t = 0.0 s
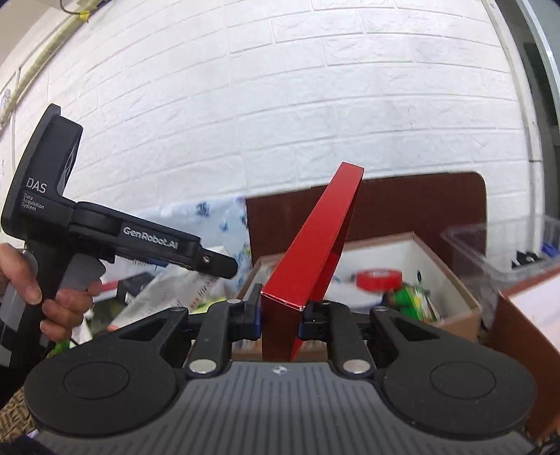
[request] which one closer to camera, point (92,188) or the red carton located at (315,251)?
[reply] the red carton located at (315,251)
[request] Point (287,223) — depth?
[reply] ~49.1 cm
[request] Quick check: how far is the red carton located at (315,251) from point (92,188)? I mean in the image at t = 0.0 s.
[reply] ~70.7 cm
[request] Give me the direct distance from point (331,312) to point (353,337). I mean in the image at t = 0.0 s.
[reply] ~2.1 cm
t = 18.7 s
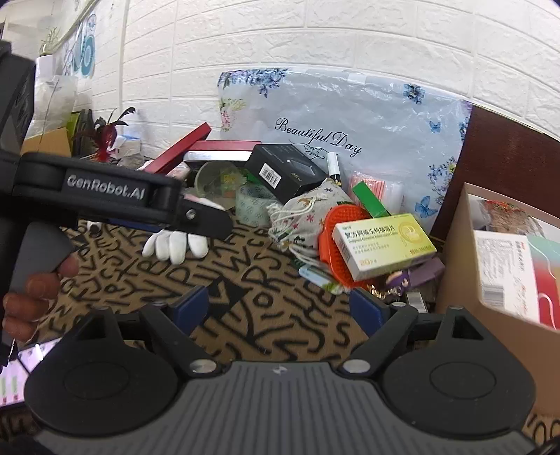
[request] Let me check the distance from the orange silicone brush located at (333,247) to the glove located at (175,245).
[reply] ~20.0 cm
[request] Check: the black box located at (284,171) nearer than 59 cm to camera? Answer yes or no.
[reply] yes
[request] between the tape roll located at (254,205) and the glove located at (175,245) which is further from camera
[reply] the tape roll
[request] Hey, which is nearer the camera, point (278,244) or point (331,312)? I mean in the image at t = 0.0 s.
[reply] point (331,312)
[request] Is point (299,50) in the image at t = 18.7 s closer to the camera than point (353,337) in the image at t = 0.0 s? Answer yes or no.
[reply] no
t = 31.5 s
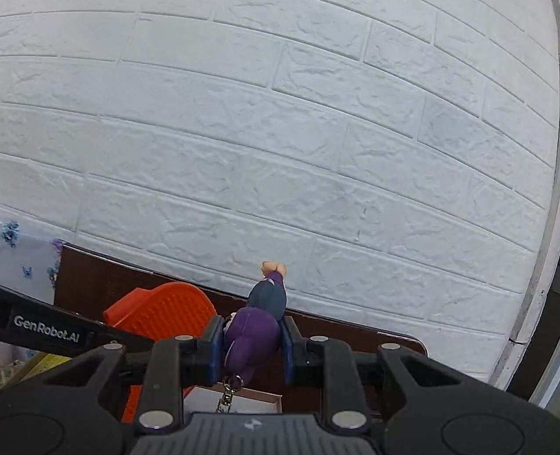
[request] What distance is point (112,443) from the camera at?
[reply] ~4.3 cm
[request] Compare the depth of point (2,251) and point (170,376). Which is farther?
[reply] point (2,251)
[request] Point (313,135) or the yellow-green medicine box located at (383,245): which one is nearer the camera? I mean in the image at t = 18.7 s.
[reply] the yellow-green medicine box located at (383,245)
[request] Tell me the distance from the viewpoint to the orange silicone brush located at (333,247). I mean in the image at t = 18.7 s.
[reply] ~29.1 cm
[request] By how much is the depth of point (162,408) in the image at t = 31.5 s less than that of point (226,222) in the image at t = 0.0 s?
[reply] 44.6 cm
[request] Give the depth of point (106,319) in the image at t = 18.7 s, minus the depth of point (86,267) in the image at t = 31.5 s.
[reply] -26.4 cm
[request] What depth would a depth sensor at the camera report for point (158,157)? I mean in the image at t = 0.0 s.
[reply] ~52.7 cm
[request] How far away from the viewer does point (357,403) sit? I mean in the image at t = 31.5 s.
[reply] ~6.1 cm
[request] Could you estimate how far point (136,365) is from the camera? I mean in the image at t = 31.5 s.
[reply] ~7.9 cm
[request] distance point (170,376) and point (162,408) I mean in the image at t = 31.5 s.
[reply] ~1.4 cm
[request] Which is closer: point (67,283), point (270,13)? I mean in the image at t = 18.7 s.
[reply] point (67,283)
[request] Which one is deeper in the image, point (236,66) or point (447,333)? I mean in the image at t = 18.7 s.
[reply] point (236,66)
